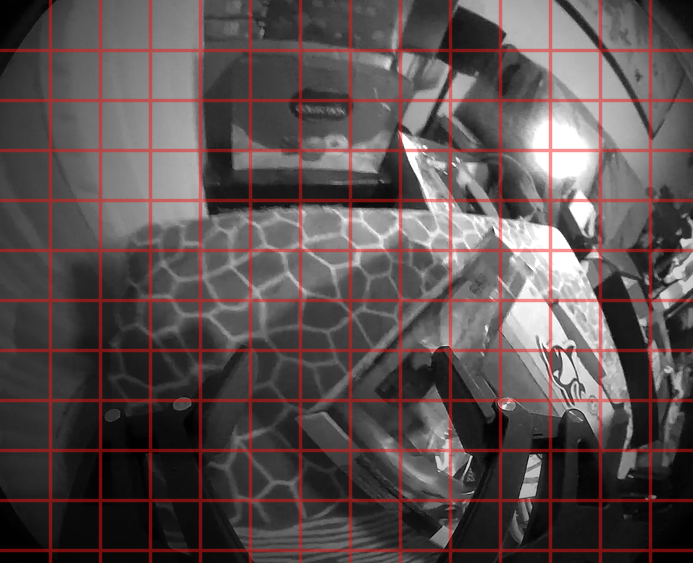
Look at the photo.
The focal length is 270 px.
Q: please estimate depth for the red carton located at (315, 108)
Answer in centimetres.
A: 39.6 cm
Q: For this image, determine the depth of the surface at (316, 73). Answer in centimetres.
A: 33.4 cm
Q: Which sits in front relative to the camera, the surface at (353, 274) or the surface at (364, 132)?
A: The surface at (353, 274)
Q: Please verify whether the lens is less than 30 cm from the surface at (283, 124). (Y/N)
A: N
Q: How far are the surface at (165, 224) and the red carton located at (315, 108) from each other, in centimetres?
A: 35.9 cm
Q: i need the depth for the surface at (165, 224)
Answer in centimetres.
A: 16.9 cm
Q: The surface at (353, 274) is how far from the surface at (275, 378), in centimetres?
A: 8.9 cm
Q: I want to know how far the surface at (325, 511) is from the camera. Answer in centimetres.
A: 10.9 cm
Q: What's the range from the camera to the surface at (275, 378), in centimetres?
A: 14.1 cm
